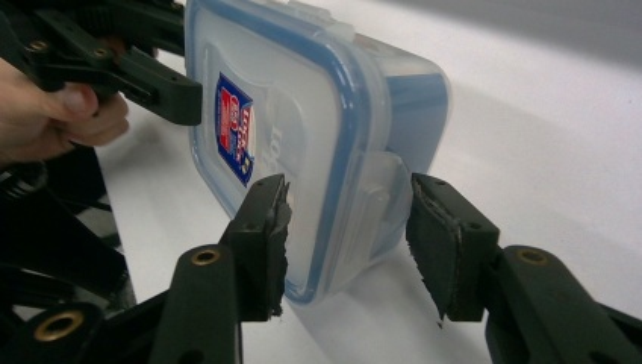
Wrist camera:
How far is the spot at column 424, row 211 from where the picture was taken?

8.5 cm

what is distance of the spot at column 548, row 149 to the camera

13.6 cm

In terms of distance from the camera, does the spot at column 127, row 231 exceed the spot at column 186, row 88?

Yes

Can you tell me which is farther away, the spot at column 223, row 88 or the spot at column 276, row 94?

The spot at column 223, row 88

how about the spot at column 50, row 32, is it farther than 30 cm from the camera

No

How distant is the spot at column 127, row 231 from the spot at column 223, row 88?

14.4 cm

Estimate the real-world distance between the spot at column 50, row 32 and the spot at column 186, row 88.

7.3 cm

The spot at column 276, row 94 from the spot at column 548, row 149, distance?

11.5 cm

